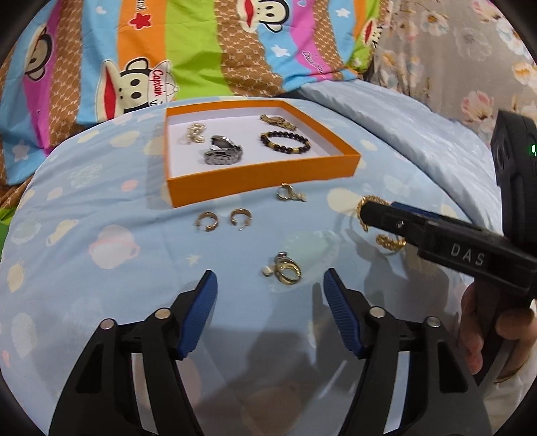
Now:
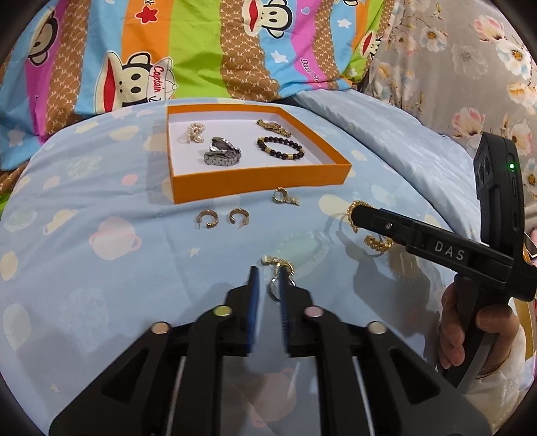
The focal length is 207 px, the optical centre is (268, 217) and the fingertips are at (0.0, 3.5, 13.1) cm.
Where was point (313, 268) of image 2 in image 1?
[323, 270]
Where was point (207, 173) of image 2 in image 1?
[206, 173]
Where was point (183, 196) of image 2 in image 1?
[181, 199]
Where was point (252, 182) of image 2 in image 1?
[254, 180]
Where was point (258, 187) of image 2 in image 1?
[261, 184]
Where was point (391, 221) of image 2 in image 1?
[403, 219]
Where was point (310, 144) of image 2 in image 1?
[316, 136]
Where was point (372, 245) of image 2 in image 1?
[384, 244]
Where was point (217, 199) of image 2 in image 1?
[217, 200]
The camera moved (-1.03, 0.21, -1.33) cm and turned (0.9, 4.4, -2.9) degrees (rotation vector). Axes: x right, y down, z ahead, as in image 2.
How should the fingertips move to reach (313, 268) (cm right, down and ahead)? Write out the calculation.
Same point in image 1: (323, 270)
Lens distortion: small
Without the rotation = (323, 270) rotated by (-0.9, -4.4, 2.9) degrees = (304, 275)
Parallax in x = 304 - 313 = -9 px, too small to triangulate
Depth by eye: about 16.2 cm
Right of the camera: about 3.7 cm
Down from the camera: about 4.1 cm
Offset = (right, down, depth) - fingertips = (3.7, 4.1, 16.2) - (0.0, 3.5, 13.1) = (3.7, 0.6, 3.1) cm
Between the fingers? no
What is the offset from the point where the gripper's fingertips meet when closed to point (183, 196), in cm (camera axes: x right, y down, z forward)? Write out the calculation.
Same point in image 1: (181, 199)
Lens distortion: small
Without the rotation = (181, 199) rotated by (-0.9, -4.4, 2.9) degrees = (163, 197)
Parallax in x = 163 - 183 = -20 px
Pixels from centre = 163 - 268 = -105 px
Depth = (focal length * move right - pixels from centre * move ahead) / parallax = (207 * (-1.03) - (-105) * (-1.33)) / (-20) = (-213.21 - 139.65) / (-20) = -352.86 / (-20) = 17.6 cm
Right of the camera: about -7.7 cm
Down from the camera: about -2.0 cm
Offset = (right, down, depth) - fingertips = (-7.7, -2.0, 17.6) - (0.0, 3.5, 13.1) = (-7.7, -5.5, 4.5) cm
Between the fingers? no
